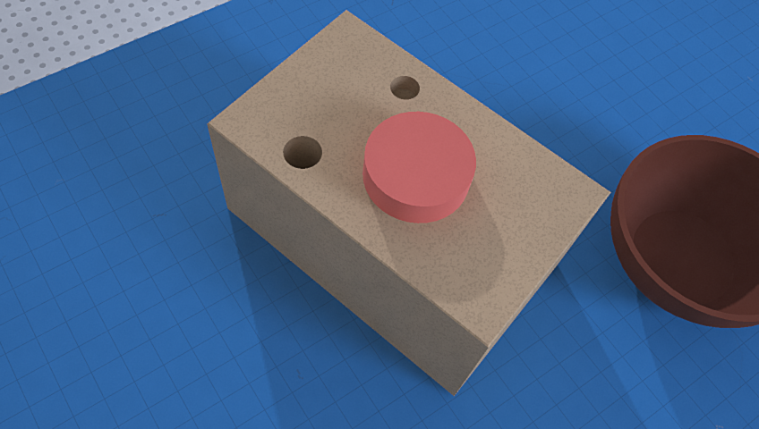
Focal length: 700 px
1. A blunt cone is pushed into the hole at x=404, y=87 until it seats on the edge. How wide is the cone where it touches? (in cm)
1.2 cm
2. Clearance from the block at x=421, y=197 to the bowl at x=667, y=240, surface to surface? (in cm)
1.5 cm
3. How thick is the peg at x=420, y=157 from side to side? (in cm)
3.9 cm
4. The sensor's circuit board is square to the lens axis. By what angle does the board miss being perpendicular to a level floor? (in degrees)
62 degrees
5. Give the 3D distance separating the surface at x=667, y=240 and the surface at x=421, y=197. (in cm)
14.5 cm
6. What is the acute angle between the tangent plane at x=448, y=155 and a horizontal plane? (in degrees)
0 degrees
